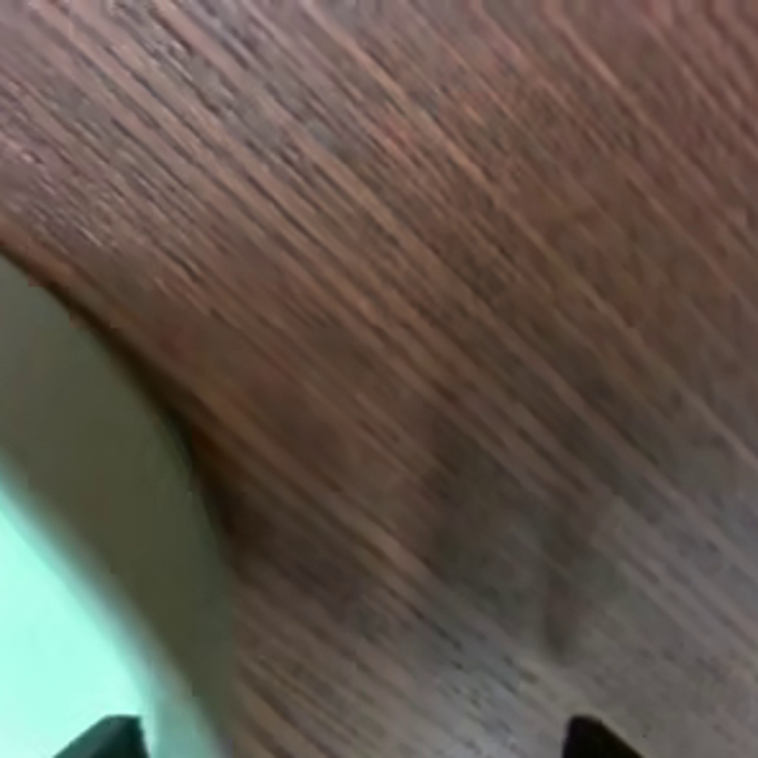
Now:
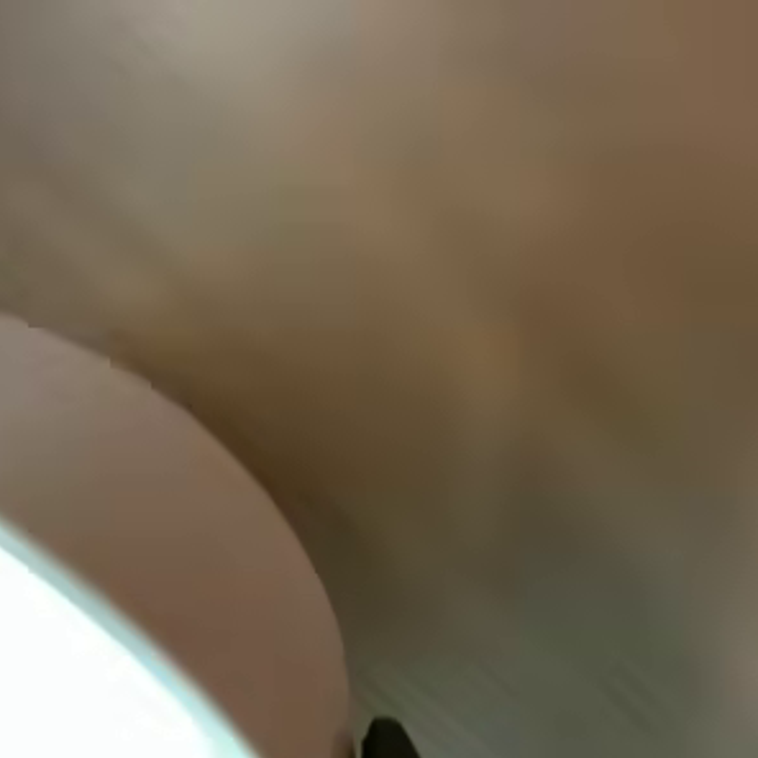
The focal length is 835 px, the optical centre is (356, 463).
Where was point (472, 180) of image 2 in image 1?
out of view
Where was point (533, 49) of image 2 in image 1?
out of view
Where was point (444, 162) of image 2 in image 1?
out of view
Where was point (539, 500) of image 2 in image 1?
out of view
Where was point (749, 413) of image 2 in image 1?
out of view
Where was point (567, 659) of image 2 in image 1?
out of view
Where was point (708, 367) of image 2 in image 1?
out of view
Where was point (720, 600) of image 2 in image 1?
out of view
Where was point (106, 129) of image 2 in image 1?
out of view
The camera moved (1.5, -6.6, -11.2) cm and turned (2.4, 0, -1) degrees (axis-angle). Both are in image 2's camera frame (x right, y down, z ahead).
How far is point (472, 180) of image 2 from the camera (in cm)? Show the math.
Match in image 1: out of view, so can't triangulate
Estimated depth: about 15.7 cm
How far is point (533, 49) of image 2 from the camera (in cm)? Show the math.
Match in image 1: out of view, so can't triangulate
Estimated depth: about 14.8 cm
